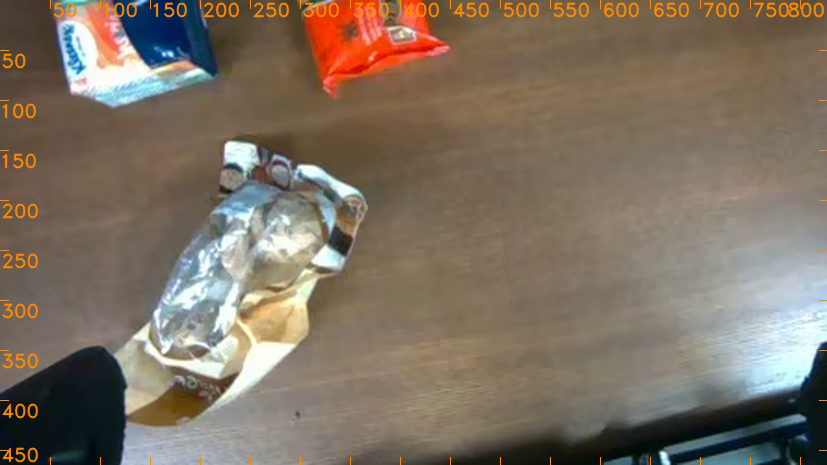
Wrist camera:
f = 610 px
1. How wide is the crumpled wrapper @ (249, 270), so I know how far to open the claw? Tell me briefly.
Probably around 91 millimeters.
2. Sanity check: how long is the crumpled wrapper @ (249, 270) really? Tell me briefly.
Looks like 181 millimeters.
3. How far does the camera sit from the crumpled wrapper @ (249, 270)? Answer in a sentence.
That's 363 millimeters.
